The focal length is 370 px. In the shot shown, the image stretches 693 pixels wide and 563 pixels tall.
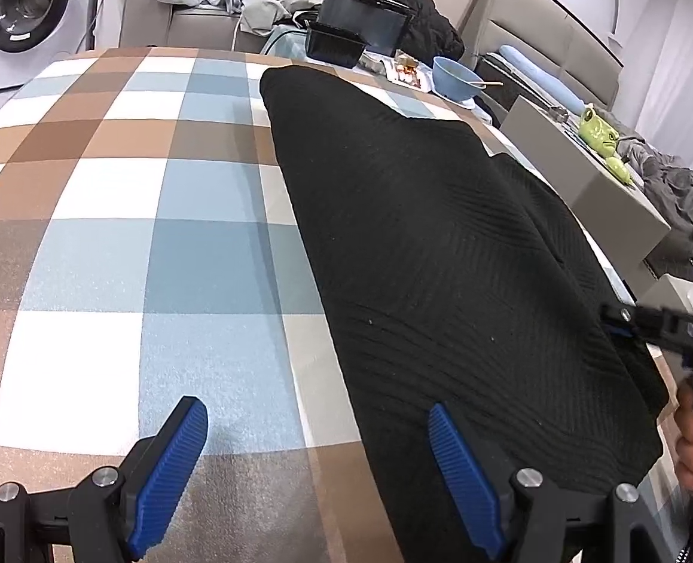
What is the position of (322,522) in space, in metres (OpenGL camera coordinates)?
(-0.008, -0.098, -0.126)

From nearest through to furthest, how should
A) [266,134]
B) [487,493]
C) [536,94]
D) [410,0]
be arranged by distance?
[487,493], [266,134], [410,0], [536,94]

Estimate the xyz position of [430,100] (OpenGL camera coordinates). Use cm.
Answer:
(15.6, 32.9, -59.6)

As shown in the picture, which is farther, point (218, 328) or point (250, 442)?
point (218, 328)

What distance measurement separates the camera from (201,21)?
112.5 cm

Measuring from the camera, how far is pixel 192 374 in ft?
0.490

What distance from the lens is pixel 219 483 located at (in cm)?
12.3

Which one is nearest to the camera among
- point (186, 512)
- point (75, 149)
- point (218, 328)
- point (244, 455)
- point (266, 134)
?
point (186, 512)

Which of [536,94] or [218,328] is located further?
[536,94]

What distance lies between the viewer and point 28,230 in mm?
159

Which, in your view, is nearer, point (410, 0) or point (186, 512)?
point (186, 512)

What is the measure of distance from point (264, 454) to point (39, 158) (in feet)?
0.895

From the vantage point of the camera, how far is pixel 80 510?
0.155 ft

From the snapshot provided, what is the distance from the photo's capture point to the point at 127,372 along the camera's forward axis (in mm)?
137

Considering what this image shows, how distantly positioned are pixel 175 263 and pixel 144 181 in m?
0.082

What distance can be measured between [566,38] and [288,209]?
392.4cm

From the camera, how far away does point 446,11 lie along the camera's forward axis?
7.623 feet

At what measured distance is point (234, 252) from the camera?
20.4 centimetres

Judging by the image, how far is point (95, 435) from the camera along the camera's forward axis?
4.47 inches

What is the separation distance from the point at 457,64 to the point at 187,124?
1207mm

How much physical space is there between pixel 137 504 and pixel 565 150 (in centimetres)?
106.6

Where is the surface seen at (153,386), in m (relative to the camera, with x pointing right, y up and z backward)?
(-0.083, -0.045, -0.138)

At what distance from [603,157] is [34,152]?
4.228 ft
